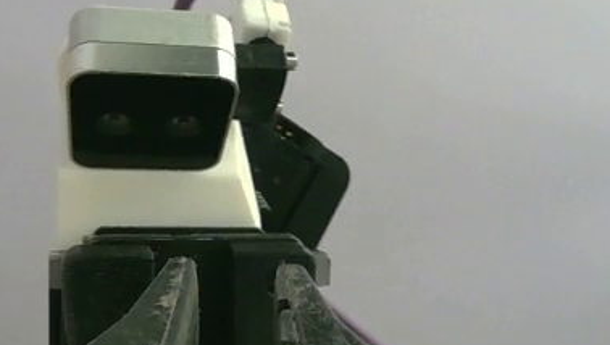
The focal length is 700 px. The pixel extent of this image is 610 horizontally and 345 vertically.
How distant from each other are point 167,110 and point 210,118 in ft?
0.039

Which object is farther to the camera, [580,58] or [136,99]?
[580,58]

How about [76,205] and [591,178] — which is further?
[591,178]

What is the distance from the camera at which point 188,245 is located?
18.0cm

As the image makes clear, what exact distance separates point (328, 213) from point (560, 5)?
573mm

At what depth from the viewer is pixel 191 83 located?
176 millimetres

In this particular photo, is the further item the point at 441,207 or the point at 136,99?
the point at 441,207

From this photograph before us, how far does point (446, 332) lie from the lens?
2.482 feet

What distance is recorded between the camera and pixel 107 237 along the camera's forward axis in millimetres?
180

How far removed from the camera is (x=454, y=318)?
0.757 metres

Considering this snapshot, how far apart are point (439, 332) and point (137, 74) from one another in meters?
0.643

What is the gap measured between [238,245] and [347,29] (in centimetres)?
59.6

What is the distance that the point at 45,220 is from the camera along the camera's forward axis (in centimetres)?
72.5

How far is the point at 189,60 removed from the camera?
175 mm

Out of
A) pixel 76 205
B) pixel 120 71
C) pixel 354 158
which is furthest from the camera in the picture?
pixel 354 158

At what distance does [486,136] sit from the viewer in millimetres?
759

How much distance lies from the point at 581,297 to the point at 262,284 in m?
0.676

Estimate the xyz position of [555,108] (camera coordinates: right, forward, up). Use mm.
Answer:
(263, 765, 67)

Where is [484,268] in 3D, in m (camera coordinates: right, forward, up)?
(0.189, 0.760, -0.103)

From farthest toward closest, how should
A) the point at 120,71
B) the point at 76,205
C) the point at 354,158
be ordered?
the point at 354,158 → the point at 76,205 → the point at 120,71

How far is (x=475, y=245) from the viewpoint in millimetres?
759

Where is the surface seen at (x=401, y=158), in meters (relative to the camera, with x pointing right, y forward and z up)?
(0.099, 0.752, 0.014)

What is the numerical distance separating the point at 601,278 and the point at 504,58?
0.256 meters
